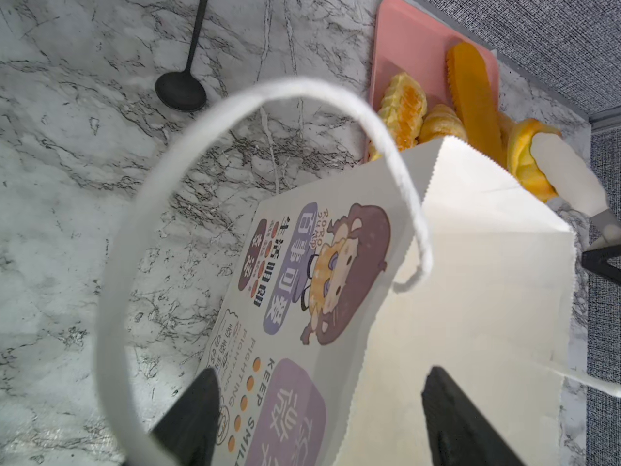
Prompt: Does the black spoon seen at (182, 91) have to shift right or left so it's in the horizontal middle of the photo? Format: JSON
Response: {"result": "right"}

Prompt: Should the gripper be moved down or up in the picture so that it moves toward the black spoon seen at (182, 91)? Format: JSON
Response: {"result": "up"}

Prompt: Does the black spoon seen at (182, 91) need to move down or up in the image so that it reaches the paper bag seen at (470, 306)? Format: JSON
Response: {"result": "down"}

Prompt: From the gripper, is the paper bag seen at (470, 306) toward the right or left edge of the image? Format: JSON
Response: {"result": "right"}

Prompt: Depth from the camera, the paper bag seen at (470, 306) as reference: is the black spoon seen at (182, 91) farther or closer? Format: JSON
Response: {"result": "farther"}

